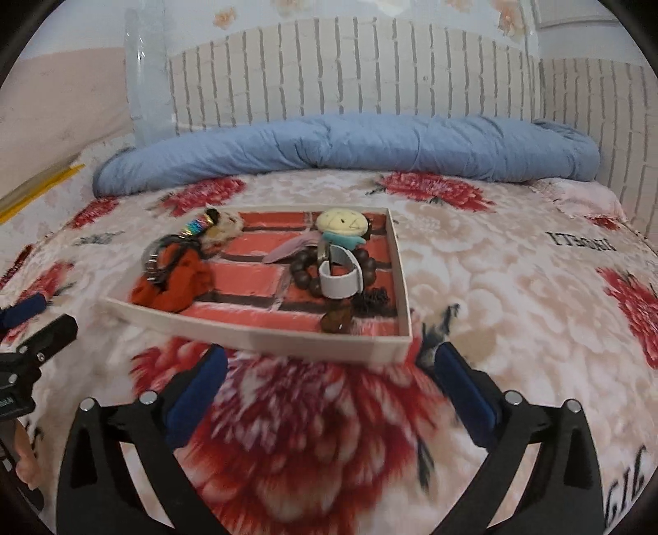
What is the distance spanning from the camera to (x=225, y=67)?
2.584ft

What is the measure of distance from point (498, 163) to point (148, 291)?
2.687 feet

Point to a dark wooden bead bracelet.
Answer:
(306,276)

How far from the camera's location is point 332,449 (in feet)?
0.444

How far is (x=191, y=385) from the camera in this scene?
0.075 m

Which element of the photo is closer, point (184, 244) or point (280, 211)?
point (184, 244)

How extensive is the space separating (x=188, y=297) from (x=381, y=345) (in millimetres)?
195

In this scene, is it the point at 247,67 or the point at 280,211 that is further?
the point at 247,67

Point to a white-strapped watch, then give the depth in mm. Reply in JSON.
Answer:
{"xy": [339, 278], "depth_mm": 207}

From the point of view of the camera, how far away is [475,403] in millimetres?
68

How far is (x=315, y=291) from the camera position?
24.7 cm

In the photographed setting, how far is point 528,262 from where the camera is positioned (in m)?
0.278

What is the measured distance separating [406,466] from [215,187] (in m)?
0.667

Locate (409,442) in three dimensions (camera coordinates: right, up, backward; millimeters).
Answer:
(54, -115, -135)

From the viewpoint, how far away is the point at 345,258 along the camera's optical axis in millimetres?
237

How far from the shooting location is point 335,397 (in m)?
0.167

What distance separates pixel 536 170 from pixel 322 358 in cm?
80.0

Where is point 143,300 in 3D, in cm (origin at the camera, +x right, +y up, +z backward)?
(-19.2, -3.2, -20.9)

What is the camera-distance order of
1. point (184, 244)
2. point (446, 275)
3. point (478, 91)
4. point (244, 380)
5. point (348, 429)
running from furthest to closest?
point (478, 91), point (446, 275), point (184, 244), point (244, 380), point (348, 429)

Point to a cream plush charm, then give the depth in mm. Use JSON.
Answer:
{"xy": [341, 222], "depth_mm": 278}
